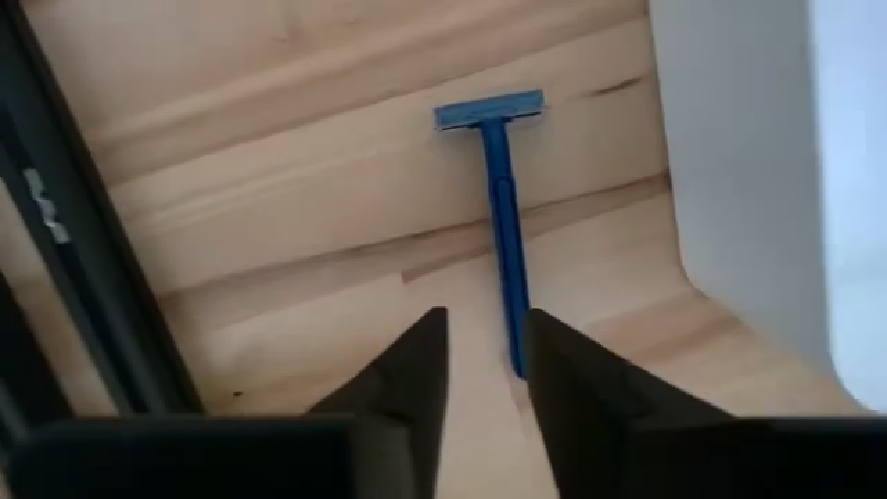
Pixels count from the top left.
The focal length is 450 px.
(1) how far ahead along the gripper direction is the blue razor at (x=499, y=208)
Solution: Still 0.07 m.
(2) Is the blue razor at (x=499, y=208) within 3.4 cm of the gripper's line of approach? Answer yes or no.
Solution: yes
